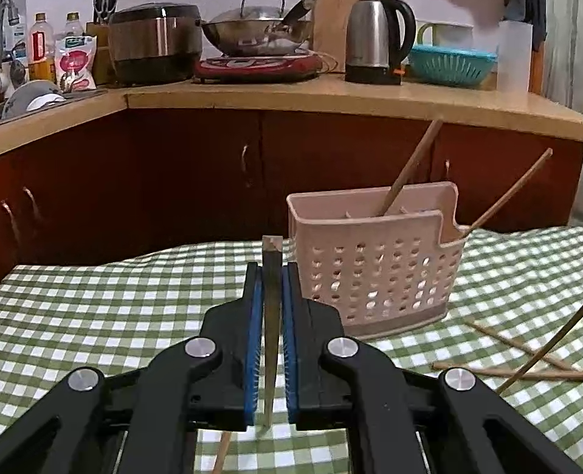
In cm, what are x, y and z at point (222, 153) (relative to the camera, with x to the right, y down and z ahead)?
(-15.5, -18.8, 82.3)

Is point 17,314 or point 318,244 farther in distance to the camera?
point 17,314

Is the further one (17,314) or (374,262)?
(17,314)

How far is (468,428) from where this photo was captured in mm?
54

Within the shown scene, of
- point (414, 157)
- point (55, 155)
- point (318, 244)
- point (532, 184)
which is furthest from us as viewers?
point (532, 184)

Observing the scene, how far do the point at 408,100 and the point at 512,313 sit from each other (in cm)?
45.2

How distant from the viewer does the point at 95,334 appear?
0.37m

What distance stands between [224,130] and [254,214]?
0.21 metres

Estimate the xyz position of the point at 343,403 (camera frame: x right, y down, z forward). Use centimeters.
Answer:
(1.0, 3.2, 6.7)

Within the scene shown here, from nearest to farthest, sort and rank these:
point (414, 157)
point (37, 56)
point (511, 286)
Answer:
point (414, 157) < point (511, 286) < point (37, 56)

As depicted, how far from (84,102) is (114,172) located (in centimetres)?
19.1

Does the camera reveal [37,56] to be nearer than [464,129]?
No

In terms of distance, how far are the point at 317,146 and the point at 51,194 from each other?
56.1cm

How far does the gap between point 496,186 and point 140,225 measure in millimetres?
891

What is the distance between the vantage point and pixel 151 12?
0.82m

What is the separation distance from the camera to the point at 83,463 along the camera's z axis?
0.05m

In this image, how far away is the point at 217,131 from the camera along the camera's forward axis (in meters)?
0.80

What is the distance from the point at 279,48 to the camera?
2.924ft

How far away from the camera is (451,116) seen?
0.65m

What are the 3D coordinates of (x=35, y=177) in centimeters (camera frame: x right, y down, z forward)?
(-49.0, -9.8, 59.2)

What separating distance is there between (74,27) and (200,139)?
648 millimetres

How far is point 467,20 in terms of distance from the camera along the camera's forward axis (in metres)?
0.99

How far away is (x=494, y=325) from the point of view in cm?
38.9
